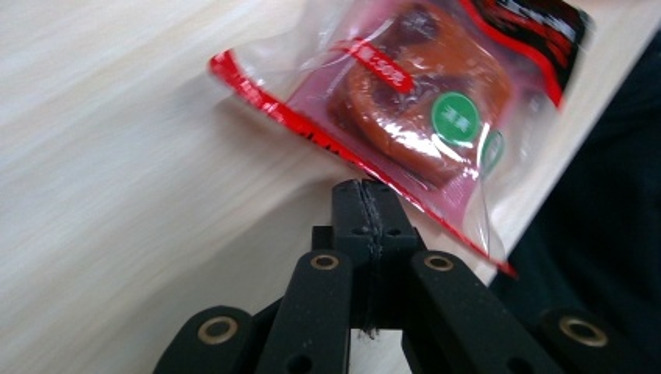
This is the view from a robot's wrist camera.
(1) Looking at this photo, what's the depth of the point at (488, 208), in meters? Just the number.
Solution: 0.136
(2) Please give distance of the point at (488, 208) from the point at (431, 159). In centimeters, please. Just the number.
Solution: 4.8
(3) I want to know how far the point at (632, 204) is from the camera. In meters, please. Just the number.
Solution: 0.213
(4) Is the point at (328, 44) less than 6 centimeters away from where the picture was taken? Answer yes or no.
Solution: No.
